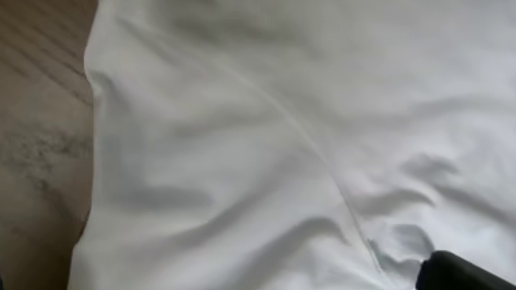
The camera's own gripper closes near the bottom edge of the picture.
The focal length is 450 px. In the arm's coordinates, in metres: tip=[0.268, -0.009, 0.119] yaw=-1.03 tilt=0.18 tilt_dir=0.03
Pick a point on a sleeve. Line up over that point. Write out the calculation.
Sleeve: pixel (222, 230)
Spot straight below the gripper: (186, 109)
Offset right in the image ≈ 0.018 m
Offset up in the image ≈ -0.068 m
Image right, in the arm's axes = (cos(yaw), sin(yaw)) = (cos(-1.03), sin(-1.03)) = (0.515, -0.857)
Image up, in the arm's axes = (-sin(yaw), cos(yaw)) = (0.857, 0.515)
Move = offset right · image right + offset up · image up = 0.018 · (0.515, -0.857) + (-0.068) · (0.857, 0.515) = (-0.049, -0.050) m
Goal = tip + move = (0.268, -0.009) + (-0.049, -0.050) = (0.219, -0.059) m
Distance to move = √((-0.049)² + (-0.050)²) = 0.070 m
Lined up before the move (within 0.02 m)? 0.070 ≥ 0.02, so no
